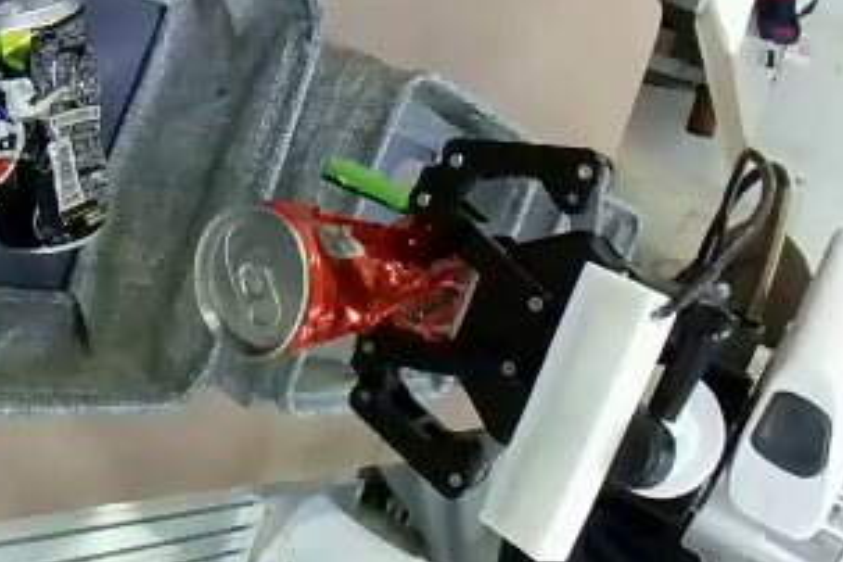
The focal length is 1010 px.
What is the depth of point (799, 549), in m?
0.292
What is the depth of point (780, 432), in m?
0.264
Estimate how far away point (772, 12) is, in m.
2.312
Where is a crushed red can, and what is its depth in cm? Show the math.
Position in the image: (290, 276)
Edge pixels: (327, 215), (339, 337)
Apparent size = √((339 - 327)² + (337 - 215)²) = 123 px
True size ≈ 4.3 cm
Depth = focal length × true size / apparent size = 1010 × 4.3 / 123 = 35.3 cm
